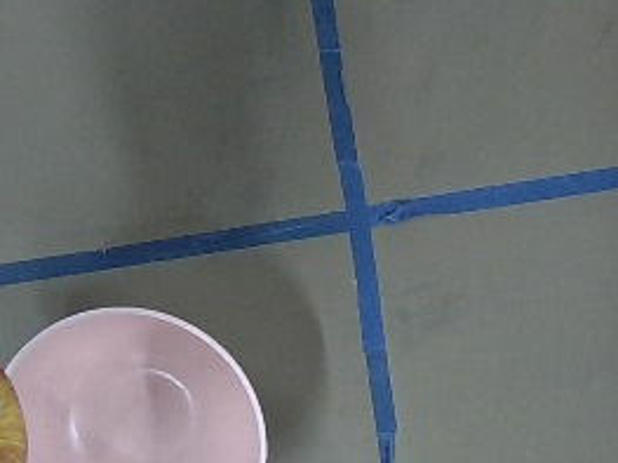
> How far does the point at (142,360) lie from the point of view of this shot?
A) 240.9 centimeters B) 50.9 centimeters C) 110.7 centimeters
B)
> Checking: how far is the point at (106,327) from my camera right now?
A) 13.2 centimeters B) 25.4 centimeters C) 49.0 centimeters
C)
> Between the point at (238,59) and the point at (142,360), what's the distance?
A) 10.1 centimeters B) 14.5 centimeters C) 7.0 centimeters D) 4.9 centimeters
B)
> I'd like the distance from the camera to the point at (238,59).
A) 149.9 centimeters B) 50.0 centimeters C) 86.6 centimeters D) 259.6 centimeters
B)
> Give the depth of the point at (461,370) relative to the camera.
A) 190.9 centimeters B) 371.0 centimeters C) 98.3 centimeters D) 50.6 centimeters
D)
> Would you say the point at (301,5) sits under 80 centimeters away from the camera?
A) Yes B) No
A)
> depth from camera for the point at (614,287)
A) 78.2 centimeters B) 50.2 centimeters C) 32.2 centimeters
B)
